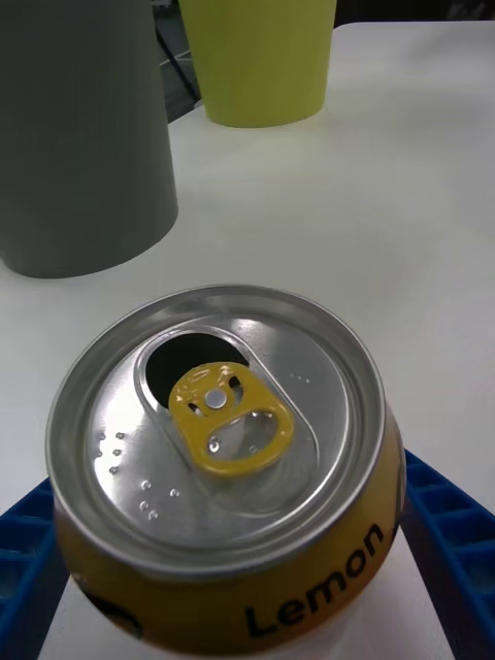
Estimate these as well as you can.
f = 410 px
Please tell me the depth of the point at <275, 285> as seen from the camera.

Around 284 millimeters

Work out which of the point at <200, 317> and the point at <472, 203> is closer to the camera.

The point at <200, 317>

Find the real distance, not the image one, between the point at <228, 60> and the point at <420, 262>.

Around 323 millimeters

